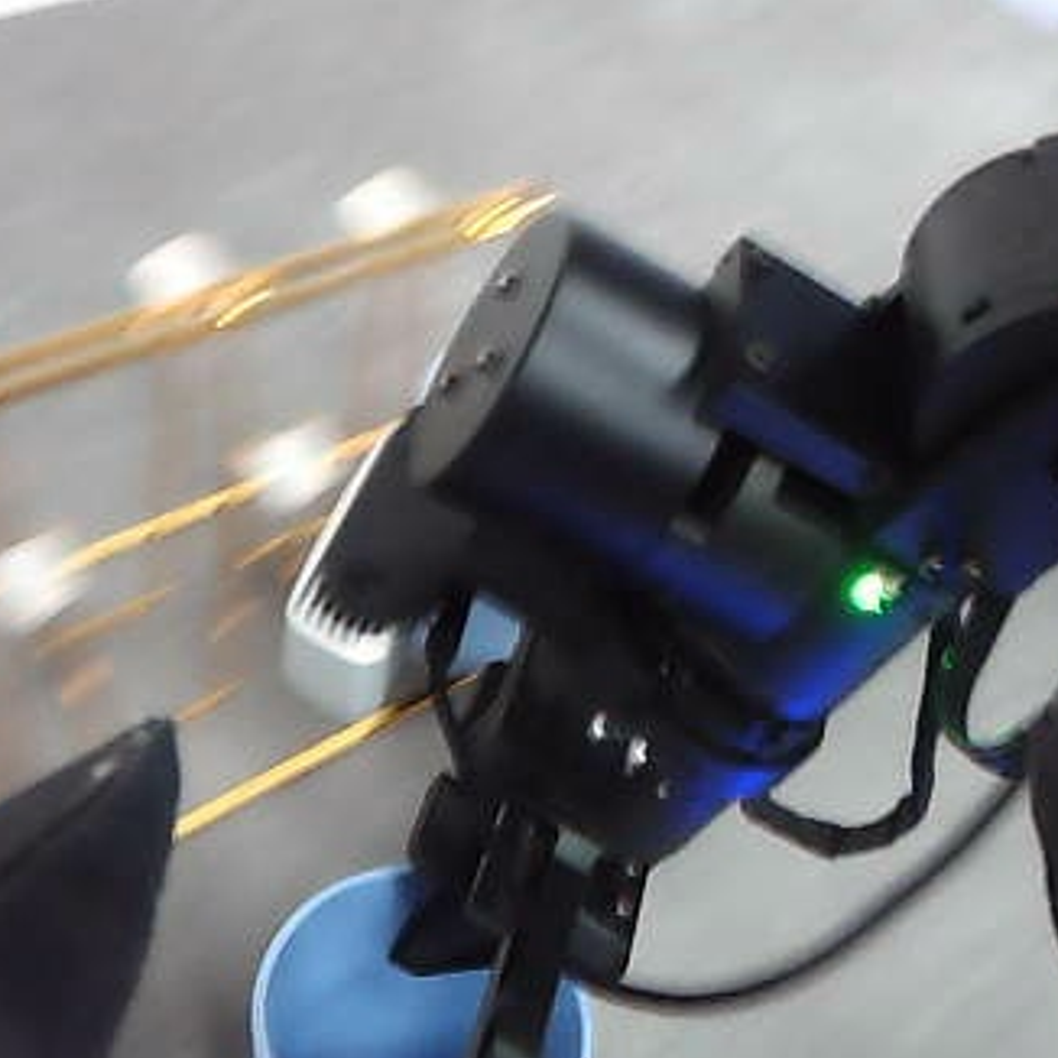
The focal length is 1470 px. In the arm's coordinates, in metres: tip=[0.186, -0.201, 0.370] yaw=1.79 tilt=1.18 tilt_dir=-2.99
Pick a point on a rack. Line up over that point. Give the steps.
Rack: at (131, 332)
Spot straight below the gripper: below the picture
Gap right in the picture ≈ -0.115 m
Gap up in the picture ≈ 0.272 m
Picture right, in the arm's axes = (cos(yaw), sin(yaw)) = (cos(1.79), sin(1.79)) = (-0.217, 0.976)
Picture up, in the arm's axes = (-sin(yaw), cos(yaw)) = (-0.976, -0.217)
Move = gap right * picture right + gap up * picture up = -0.115 * (-0.217, 0.976) + 0.272 * (-0.976, -0.217) = (-0.241, -0.171) m
Target = tip + move = (0.186, -0.201) + (-0.241, -0.171) = (-0.055, -0.372) m
Distance to move = sqrt((-0.241)^2 + (-0.171)^2) = 0.296 m
Lined up to begin with (within 0.02 m)? 0.296 >= 0.02, so no
